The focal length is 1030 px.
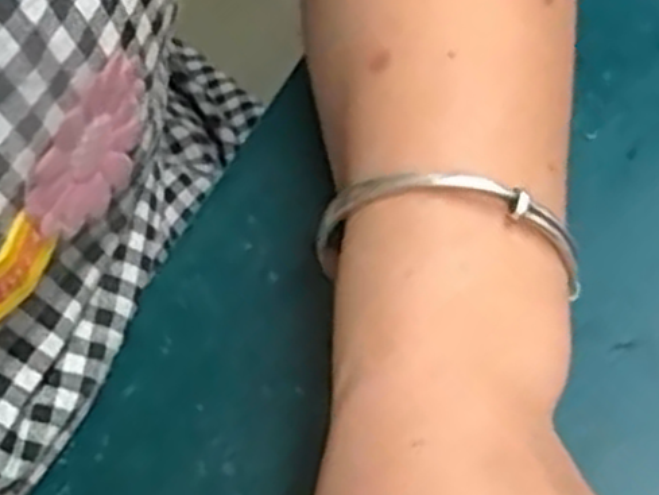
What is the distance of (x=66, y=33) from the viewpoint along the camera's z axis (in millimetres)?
193

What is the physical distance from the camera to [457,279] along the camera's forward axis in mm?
232

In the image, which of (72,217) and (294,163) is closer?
(72,217)

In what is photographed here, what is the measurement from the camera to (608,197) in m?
0.311

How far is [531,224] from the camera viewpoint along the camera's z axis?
0.243m

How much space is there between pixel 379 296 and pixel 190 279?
0.295 ft

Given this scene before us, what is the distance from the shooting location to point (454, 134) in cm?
25.0

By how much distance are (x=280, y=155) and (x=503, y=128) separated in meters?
0.090

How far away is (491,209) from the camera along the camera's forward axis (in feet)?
0.787

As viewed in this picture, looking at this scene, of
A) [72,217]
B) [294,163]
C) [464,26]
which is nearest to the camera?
[72,217]

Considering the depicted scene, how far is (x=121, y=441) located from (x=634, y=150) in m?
0.175

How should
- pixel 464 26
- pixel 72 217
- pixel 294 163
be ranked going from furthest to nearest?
pixel 294 163, pixel 464 26, pixel 72 217

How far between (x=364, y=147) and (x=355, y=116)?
11 millimetres

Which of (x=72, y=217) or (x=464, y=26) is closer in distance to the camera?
(x=72, y=217)

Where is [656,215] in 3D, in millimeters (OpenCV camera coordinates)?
(99, -10, 307)

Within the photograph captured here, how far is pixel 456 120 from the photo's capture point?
0.824ft

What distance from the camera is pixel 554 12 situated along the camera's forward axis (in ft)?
0.890

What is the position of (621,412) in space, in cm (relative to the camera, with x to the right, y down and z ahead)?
(8.0, 4.5, 27.8)

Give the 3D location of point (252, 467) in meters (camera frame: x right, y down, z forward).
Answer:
(-0.020, 0.058, 0.272)

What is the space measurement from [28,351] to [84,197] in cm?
5.2

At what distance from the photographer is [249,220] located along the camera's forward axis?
0.316 metres

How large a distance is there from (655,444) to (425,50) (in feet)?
0.395
